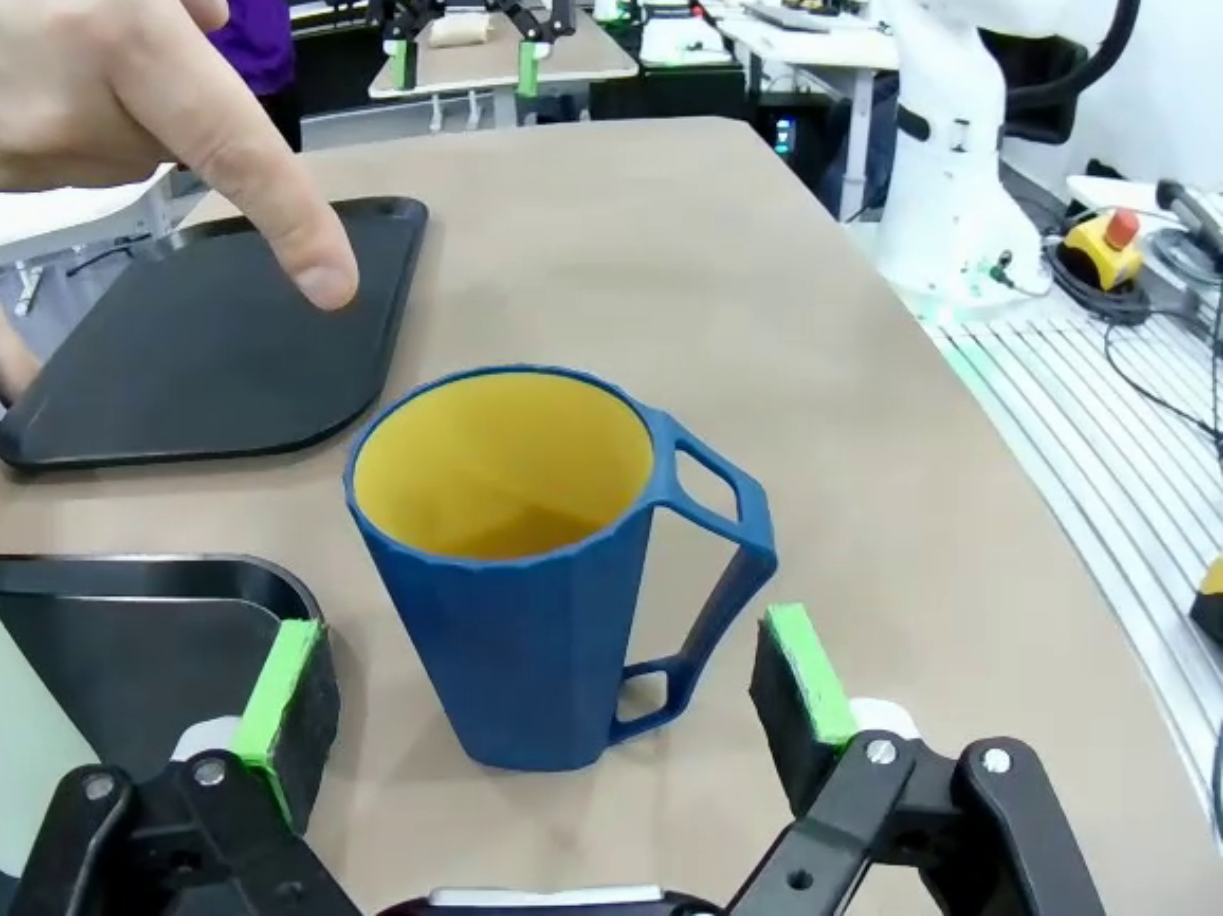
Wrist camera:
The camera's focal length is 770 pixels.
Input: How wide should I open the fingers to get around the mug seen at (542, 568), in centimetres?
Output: 9.4 centimetres
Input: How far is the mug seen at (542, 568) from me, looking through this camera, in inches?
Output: 6.3 inches
